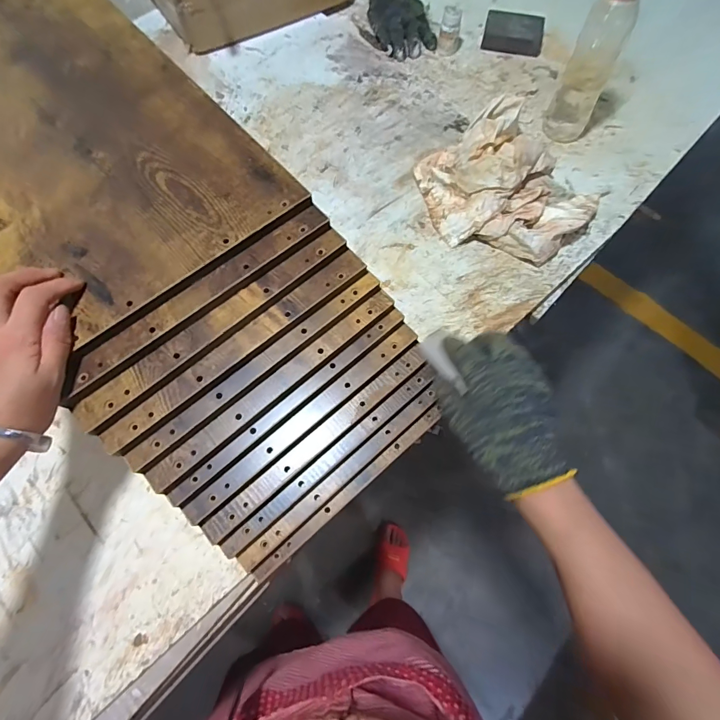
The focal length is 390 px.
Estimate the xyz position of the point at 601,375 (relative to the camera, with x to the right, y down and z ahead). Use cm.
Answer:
(91.4, 5.9, 147.7)

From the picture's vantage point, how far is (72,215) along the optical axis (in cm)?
35.2

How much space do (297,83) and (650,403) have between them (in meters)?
1.503

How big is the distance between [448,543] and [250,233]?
1.155 meters

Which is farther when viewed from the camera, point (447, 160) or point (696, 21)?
point (696, 21)

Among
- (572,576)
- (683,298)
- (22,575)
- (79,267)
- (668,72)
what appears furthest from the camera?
(683,298)

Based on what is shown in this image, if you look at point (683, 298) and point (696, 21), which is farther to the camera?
point (683, 298)

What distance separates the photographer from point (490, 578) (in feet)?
3.767

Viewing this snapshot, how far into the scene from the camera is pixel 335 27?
0.696 meters

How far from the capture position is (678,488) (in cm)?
127.0

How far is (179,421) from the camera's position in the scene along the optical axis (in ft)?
1.101

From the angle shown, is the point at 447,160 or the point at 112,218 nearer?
the point at 112,218

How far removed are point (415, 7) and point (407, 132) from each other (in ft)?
0.901

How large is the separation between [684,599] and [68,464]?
1.570m

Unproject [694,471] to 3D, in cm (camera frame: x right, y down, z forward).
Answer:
(110.0, 36.7, 128.6)

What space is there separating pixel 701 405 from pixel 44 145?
5.894 ft

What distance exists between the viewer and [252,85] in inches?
24.72

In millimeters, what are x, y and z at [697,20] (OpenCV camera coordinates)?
(616, -619, 713)

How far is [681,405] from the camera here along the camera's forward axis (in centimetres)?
136.5

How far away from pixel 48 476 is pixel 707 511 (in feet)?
5.496

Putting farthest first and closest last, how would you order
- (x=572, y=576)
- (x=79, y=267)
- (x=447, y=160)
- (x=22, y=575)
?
(x=447, y=160) > (x=22, y=575) > (x=79, y=267) > (x=572, y=576)

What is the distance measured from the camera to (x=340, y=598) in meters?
1.195

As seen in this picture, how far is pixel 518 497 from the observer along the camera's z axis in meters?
0.316
